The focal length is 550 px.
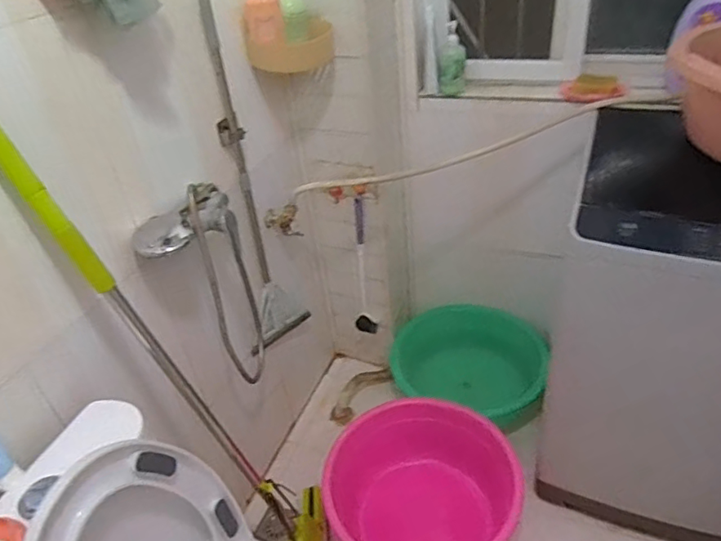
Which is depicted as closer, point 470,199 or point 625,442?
point 625,442

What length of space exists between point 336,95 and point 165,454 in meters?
0.986

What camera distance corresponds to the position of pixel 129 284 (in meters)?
1.012

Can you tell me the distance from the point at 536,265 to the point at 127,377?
1.178 meters

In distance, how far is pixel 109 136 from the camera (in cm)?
94.8

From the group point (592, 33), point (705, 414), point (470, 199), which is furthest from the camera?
point (470, 199)

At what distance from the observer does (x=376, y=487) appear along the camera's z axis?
1.616m

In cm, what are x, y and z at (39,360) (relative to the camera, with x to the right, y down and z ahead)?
(-51.2, 14.4, 87.4)

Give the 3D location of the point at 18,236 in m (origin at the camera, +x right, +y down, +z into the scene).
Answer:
(-0.510, -0.050, 0.816)

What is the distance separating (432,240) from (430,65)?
0.558 meters

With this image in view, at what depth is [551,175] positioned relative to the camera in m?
1.490

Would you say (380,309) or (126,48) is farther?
(380,309)

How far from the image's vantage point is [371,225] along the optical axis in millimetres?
1602

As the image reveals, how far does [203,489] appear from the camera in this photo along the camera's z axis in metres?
0.916

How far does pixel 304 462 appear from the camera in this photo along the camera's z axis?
67.30 inches

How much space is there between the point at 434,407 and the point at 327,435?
0.446 metres

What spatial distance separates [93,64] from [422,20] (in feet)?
2.947

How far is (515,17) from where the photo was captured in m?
1.605

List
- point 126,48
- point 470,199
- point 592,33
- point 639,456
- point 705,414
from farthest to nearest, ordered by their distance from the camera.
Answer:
point 470,199 → point 592,33 → point 639,456 → point 705,414 → point 126,48

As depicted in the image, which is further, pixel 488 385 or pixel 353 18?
pixel 488 385

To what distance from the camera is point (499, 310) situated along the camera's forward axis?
5.742 ft

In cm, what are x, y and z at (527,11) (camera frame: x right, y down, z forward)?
(48.1, -74.8, 157.3)

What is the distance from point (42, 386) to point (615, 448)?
1172mm
